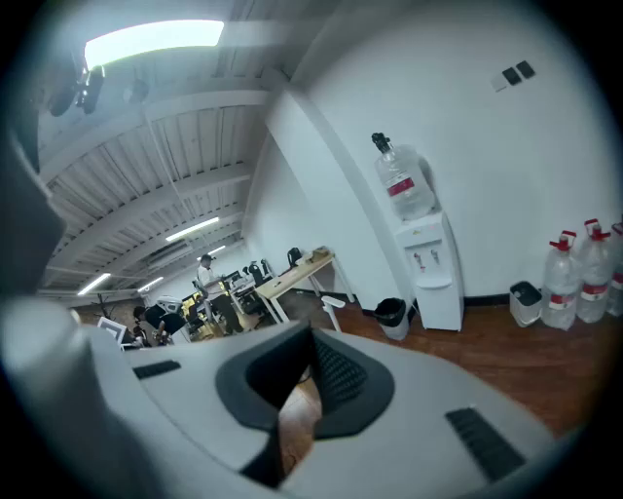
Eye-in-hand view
> In this picture, how far from the camera is the spot at 268,313?
Maybe 2.91 metres.
> Is it the spot at 343,330 or the spot at 309,239 that's farther from the camera?
That's the spot at 309,239.
> Find the real distance, not the image one, between the spot at 306,245 and the spot at 271,129.
I get 1.71 metres.
